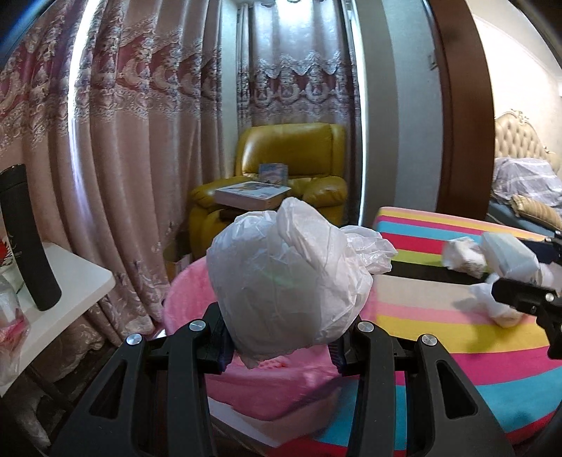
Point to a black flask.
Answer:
(30, 239)

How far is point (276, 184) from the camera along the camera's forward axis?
1369 millimetres

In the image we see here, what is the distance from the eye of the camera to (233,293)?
0.232 feet

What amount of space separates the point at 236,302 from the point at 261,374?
0.099 meters

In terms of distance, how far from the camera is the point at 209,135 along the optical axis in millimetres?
1352

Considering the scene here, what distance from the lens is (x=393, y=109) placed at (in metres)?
1.244

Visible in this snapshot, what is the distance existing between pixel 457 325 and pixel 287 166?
134.8cm

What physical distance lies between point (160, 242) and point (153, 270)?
17.9cm

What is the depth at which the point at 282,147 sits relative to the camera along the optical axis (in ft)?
4.893

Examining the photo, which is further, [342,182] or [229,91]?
[229,91]

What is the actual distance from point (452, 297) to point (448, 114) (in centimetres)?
75.5

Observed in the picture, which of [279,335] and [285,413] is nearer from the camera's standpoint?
[279,335]

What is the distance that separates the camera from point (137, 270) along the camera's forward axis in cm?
80.9

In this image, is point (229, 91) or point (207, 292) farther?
point (229, 91)

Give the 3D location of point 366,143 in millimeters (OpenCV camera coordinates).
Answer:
(630, -661, 1453)

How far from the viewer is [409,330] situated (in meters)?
0.191

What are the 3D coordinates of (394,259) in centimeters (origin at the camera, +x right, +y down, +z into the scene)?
(18.5, 4.7, 32.5)

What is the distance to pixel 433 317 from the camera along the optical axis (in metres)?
0.201
